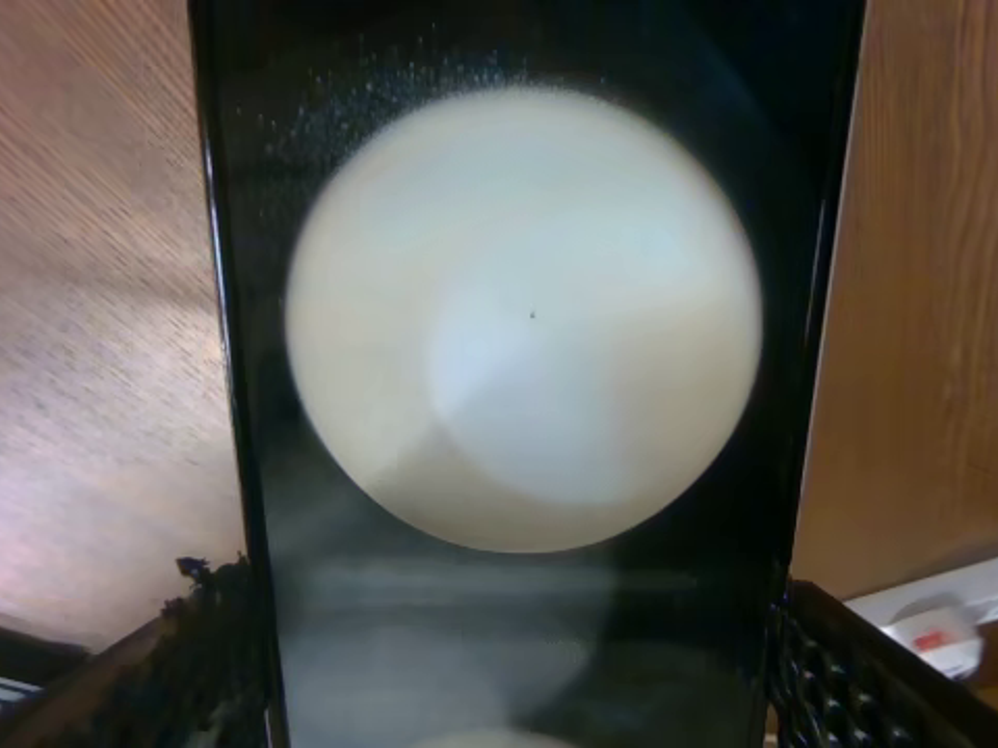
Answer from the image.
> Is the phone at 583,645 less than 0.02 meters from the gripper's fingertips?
Yes.
